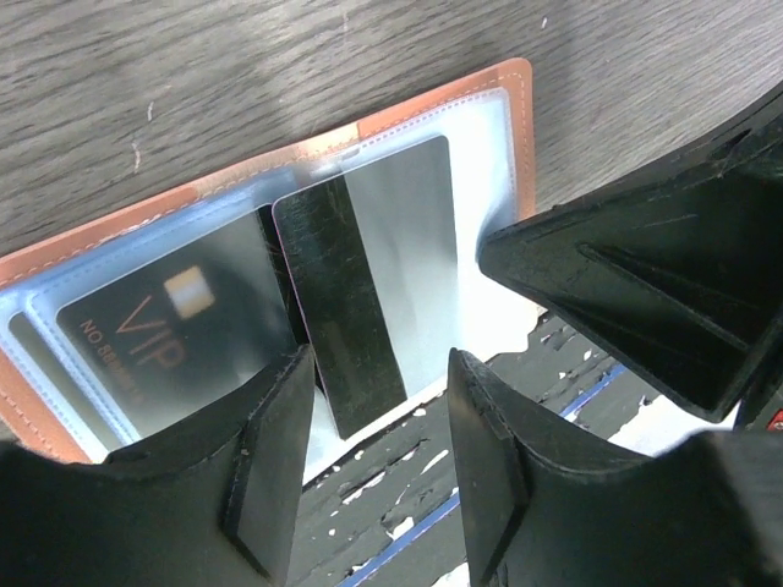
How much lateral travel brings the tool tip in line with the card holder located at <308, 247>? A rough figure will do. Left by 2 centimeters
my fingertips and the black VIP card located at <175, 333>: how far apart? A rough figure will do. 5 centimeters
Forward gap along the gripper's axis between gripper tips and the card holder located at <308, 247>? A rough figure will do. 2 centimeters
